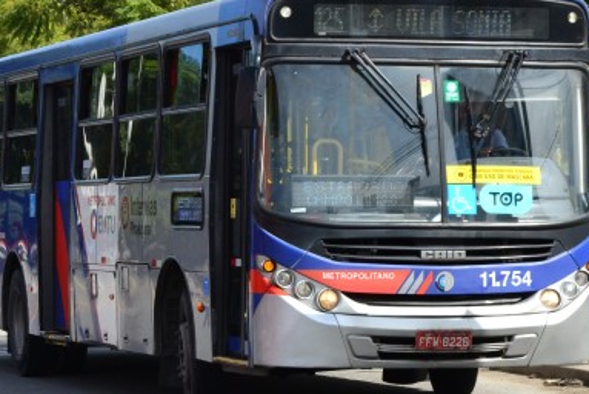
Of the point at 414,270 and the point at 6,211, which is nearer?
the point at 414,270

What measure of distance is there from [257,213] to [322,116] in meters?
0.77

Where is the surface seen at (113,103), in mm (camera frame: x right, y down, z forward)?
(-1507, -773, 15245)

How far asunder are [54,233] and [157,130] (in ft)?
10.6

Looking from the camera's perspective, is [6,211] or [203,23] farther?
[6,211]

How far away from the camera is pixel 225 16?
1285 cm

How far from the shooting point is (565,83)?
12627mm

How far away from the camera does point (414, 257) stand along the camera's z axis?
468 inches

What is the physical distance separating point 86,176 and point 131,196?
1420 mm

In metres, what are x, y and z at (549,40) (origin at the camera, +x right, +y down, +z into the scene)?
(1.76, -1.07, 12.67)

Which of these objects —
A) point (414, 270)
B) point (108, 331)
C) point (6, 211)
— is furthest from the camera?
point (6, 211)

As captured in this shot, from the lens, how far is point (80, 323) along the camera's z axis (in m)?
16.1

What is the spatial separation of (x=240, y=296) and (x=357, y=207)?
1.09m

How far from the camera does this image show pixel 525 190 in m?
12.3

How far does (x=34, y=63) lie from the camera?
17625 mm

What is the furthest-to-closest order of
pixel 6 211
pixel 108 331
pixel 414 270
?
pixel 6 211 > pixel 108 331 > pixel 414 270

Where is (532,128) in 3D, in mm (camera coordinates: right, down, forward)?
(1608, -462, 12427)

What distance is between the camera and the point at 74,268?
53.6 feet

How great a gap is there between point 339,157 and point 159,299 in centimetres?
244

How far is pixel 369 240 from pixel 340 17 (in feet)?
5.04

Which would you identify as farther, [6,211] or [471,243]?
[6,211]

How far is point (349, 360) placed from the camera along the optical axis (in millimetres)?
11838

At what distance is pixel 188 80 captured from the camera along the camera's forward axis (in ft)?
44.3
